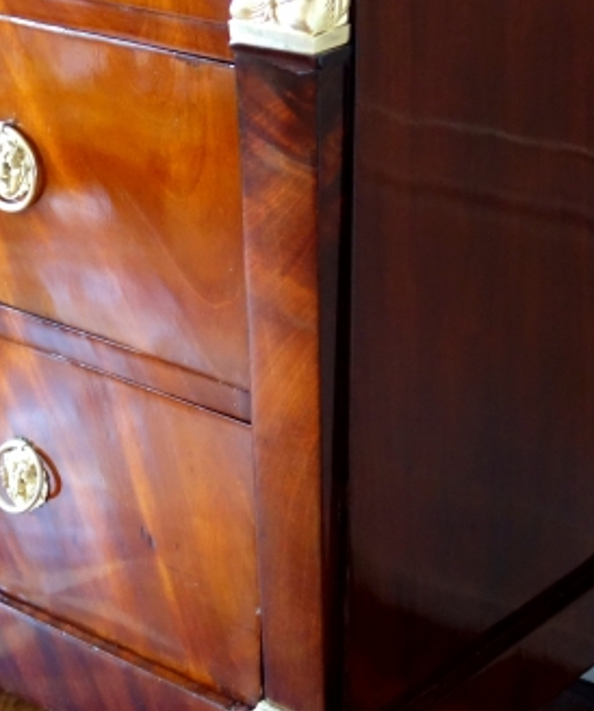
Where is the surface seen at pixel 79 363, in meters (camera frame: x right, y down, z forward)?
(-0.11, 0.00, 0.91)

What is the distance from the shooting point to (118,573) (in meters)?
0.95

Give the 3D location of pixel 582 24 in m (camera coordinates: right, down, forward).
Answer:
(0.14, -0.17, 0.88)

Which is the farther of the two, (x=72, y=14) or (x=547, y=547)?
(x=547, y=547)

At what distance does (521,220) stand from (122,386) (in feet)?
0.73

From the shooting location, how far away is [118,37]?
2.65 ft

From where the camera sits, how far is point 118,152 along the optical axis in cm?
83

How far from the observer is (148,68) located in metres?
0.80

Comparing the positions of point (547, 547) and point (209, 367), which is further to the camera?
point (547, 547)

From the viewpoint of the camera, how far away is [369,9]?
734mm

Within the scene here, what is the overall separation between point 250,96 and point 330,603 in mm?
257

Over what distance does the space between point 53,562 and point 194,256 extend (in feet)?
0.80

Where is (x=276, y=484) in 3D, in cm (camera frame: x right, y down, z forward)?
(-1, 6, 83)

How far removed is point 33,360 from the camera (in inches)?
36.9

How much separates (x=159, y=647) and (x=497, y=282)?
0.27 m

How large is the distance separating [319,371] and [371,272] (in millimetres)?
52

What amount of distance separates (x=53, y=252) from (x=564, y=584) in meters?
0.37

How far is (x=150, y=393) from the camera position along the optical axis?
88 cm

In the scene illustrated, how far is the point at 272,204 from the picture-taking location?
2.48ft

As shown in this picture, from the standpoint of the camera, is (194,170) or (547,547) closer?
(194,170)

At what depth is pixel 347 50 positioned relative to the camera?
728 mm
